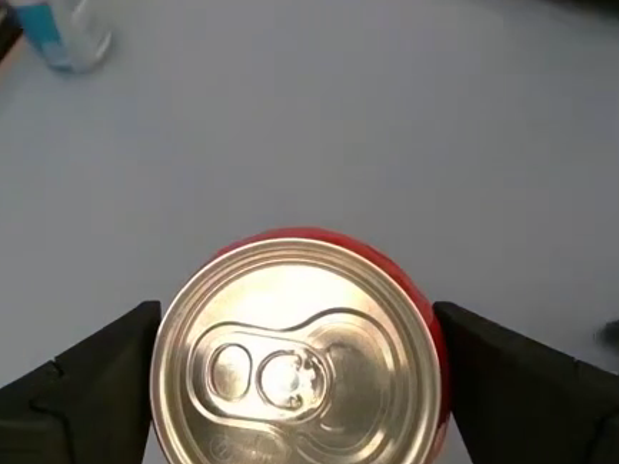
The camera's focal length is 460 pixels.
Question: How far is the spot at pixel (x=299, y=163) away from the spot at pixel (x=586, y=120) in centimeters? A rough figure will do.
Answer: 19 cm

Question: which of the spot at pixel (x=308, y=261) and the spot at pixel (x=468, y=87) does the camera see from farther away
Answer: The spot at pixel (x=468, y=87)

Question: Check: the spot at pixel (x=586, y=120) nearer than 80 cm to camera? True or false?
Answer: True

Question: What's the z-distance of the spot at pixel (x=299, y=163) from the camera in centimeters? A rough figure will do.
Answer: 31 cm

